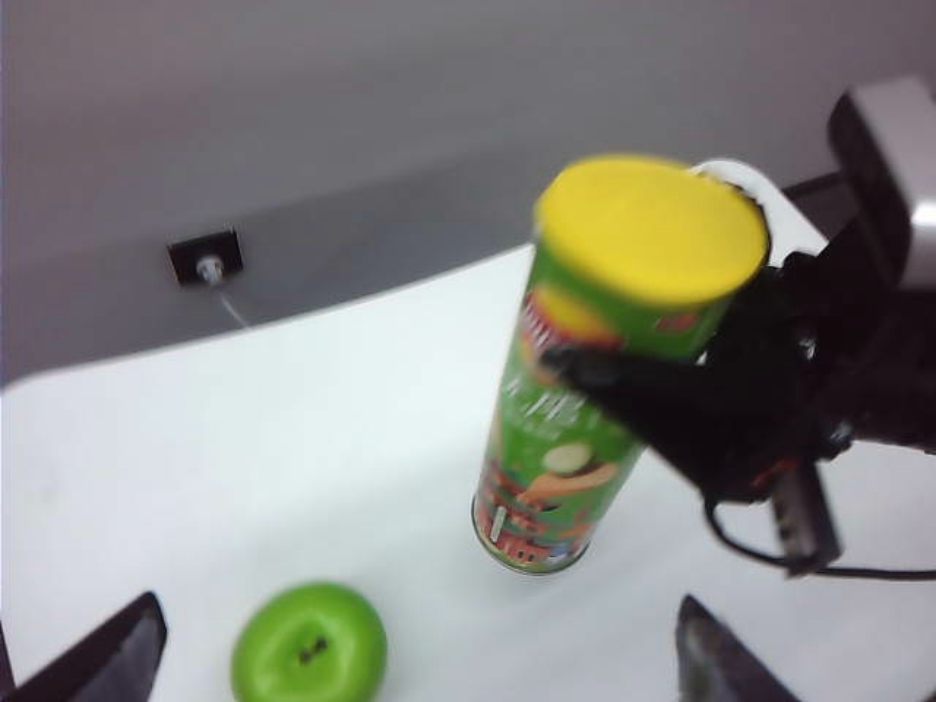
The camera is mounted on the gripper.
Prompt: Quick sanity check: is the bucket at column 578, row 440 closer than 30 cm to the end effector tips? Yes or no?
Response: Yes.

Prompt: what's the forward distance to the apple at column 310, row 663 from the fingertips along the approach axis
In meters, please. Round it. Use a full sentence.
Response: Along the tool axis, the apple at column 310, row 663 sits beyond the tool tip by 0.15 m.

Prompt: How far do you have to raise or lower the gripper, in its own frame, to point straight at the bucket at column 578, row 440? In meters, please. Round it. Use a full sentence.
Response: For the arm to point straight at the bucket at column 578, row 440, its up/down shift in the gripper's own frame is 0.08 m down.

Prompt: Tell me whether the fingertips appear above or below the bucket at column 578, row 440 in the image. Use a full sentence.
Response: In the image, the fingertips are below the bucket at column 578, row 440.

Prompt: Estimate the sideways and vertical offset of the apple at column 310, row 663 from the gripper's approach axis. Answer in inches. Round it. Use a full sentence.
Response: In gripper coordinates, pointing the fingers straight at the apple at column 310, row 663 calls for a shift of 3 in to the left and 9 in down.

